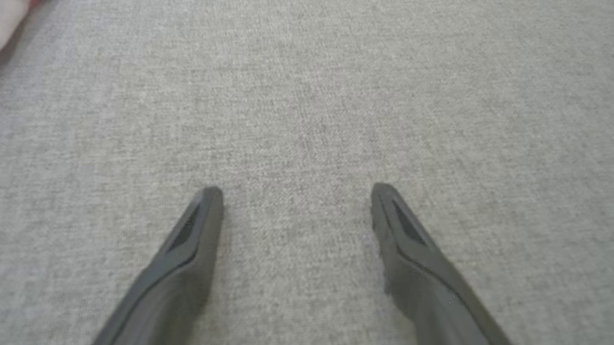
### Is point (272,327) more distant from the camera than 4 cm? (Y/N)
Y

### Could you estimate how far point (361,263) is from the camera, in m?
About 0.096 m.

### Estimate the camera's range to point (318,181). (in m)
Roughly 0.111 m.

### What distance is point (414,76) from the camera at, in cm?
14.5 cm or so.

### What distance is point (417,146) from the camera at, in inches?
Estimated at 4.8 in.

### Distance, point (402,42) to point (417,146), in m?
Approximately 0.059 m.

